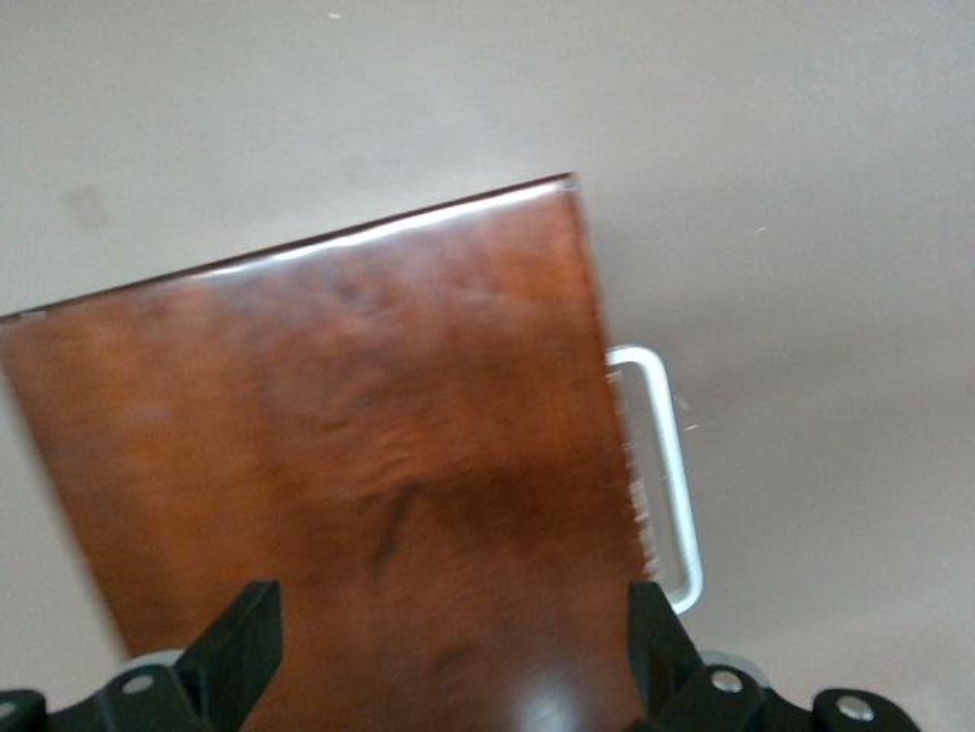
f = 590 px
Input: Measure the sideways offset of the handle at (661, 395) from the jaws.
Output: 14.8cm to the right
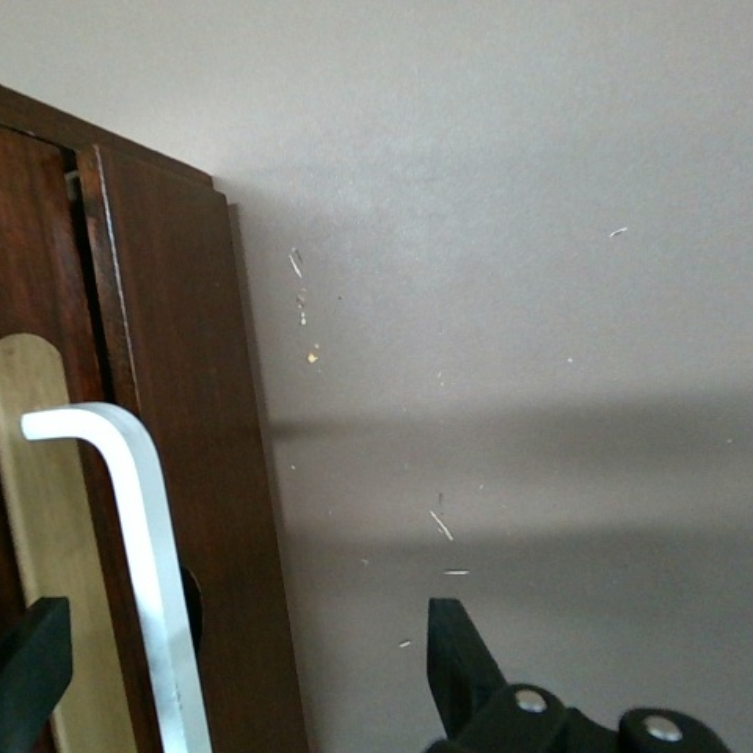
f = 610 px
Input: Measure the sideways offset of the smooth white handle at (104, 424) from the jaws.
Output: 3.5cm to the left
